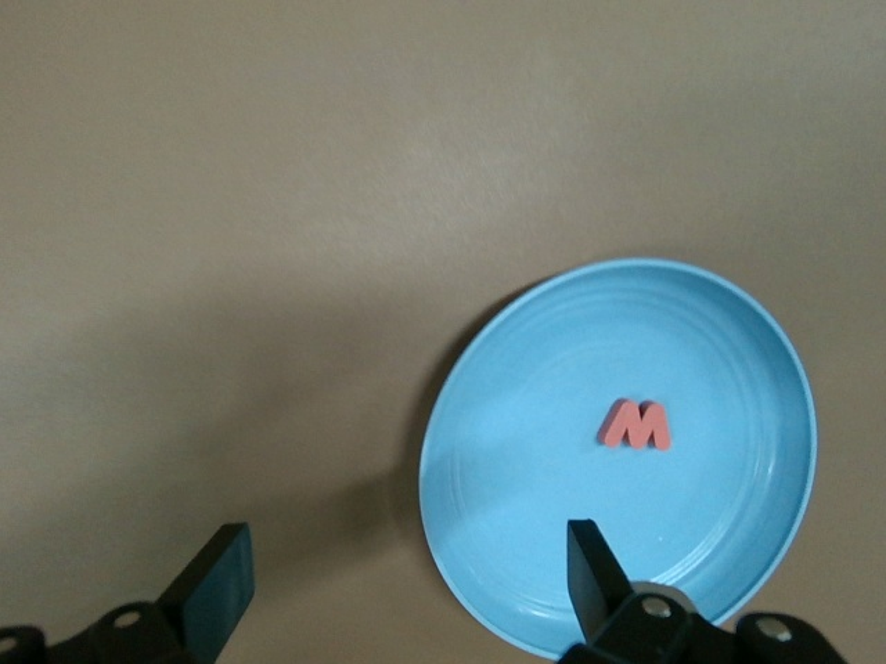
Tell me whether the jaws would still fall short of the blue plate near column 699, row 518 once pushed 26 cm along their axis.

No

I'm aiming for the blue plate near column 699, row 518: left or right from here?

Right

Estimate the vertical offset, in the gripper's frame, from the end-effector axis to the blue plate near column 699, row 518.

5.0 cm down

